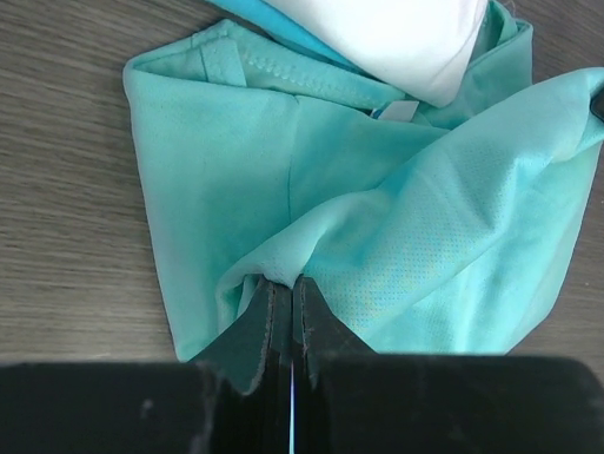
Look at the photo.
Input: Need the closer of the surface at <358, 119> and the surface at <253, 280> to the camera.
Output: The nearer one is the surface at <253, 280>.
Input: Estimate the distance that separates the surface at <492, 4> and the surface at <409, 262>.
Output: Estimated: 0.172 m.
Input: Can you measure the surface at <466, 199> to the surface at <253, 280>?
Output: 0.082 m
Input: The surface at <466, 199> or the surface at <492, 4>, farther from camera?
Output: That's the surface at <492, 4>.
Input: Which is the closer of the two, the surface at <409, 262> or the surface at <137, 301>?
Output: The surface at <409, 262>, it seems.
Input: Could you estimate how far the surface at <158, 314> is from the camera?
Output: 0.196 m.
Input: dist the surface at <358, 119> to the surface at <158, 314>?
Output: They're about 0.123 m apart.
